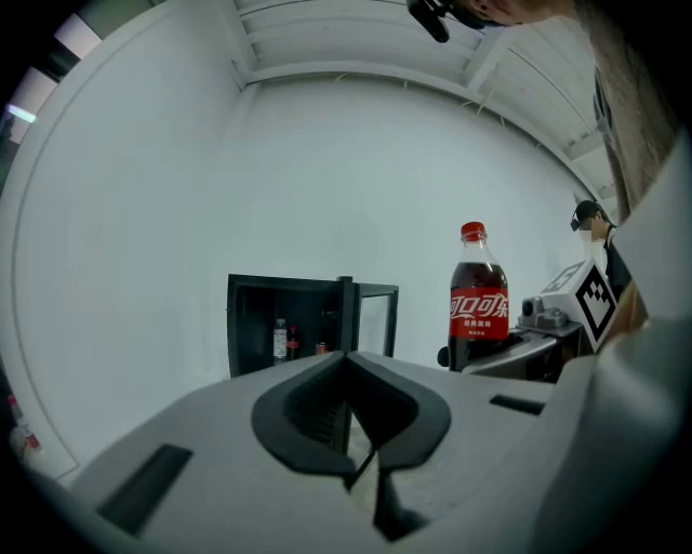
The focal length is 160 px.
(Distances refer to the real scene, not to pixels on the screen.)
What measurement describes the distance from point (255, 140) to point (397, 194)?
3.157 feet

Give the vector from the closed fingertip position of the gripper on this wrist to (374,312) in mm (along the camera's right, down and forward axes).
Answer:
(127, 120, 656)

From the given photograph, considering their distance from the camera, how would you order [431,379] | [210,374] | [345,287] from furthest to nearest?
[210,374], [345,287], [431,379]

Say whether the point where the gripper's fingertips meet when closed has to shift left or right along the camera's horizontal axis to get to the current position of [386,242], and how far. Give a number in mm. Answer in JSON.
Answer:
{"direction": "right", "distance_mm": 193}

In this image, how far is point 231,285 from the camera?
1.438ft

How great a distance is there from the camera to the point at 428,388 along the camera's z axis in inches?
2.35

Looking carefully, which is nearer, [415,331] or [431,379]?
[431,379]

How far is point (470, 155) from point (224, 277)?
1792 millimetres

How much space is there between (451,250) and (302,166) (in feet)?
3.135

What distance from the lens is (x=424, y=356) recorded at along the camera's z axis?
0.776m

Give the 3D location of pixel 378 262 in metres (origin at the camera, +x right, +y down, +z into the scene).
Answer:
(0.160, -0.068, 0.791)

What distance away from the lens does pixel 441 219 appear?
817mm

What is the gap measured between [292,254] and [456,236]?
90.4cm

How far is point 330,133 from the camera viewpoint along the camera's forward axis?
32.10 inches

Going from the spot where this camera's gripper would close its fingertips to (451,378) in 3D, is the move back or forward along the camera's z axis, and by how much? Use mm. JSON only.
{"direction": "back", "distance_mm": 46}

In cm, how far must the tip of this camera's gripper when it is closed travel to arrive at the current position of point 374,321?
68.8

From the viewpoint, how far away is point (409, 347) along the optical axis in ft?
2.539

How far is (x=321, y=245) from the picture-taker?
78.2 centimetres

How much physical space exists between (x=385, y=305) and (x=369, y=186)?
0.627 meters

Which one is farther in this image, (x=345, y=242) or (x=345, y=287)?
(x=345, y=242)

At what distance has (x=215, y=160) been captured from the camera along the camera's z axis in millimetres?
758

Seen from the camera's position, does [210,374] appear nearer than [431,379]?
No

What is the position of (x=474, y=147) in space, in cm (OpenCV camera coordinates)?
(97.9, -98.7, 86.3)

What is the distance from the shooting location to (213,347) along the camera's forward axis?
72.0cm

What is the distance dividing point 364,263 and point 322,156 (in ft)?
2.173

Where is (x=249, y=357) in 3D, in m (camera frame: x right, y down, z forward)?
(-0.358, 0.301, 0.514)

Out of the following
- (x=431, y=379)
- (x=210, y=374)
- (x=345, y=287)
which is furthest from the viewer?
(x=210, y=374)
